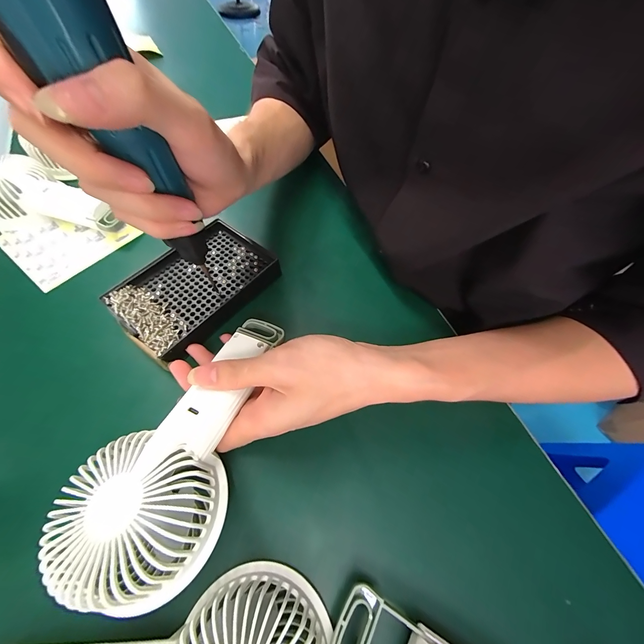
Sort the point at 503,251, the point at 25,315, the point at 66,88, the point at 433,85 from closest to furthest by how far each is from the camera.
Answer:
1. the point at 66,88
2. the point at 433,85
3. the point at 503,251
4. the point at 25,315

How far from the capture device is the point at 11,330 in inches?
10.16

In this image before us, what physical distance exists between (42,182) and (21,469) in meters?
0.30

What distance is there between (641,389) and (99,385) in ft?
1.37

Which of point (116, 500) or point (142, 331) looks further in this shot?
point (142, 331)

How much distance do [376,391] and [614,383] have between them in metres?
0.18

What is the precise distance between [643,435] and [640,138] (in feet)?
4.29

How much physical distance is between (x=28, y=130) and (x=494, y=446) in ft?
1.17

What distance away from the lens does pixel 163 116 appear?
0.13 meters

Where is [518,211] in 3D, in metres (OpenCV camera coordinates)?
(0.116, -0.065, 0.166)

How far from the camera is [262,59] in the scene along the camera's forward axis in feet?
1.03

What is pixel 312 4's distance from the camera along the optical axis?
0.22 meters

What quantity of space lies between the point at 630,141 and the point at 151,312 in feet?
1.05

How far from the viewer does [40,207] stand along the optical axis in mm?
316

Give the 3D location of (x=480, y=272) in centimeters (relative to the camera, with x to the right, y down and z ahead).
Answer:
(13.0, -4.1, 23.0)

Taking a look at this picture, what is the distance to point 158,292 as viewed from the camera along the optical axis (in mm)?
266

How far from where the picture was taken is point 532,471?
0.22m

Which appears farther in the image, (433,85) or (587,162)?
(433,85)

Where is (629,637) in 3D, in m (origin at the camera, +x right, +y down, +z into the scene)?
(0.182, 0.187, 0.167)

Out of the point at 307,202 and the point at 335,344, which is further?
the point at 307,202

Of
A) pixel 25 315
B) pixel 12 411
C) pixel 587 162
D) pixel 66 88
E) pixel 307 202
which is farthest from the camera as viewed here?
pixel 307 202

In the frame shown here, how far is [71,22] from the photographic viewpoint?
105mm

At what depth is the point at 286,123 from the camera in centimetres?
29.8
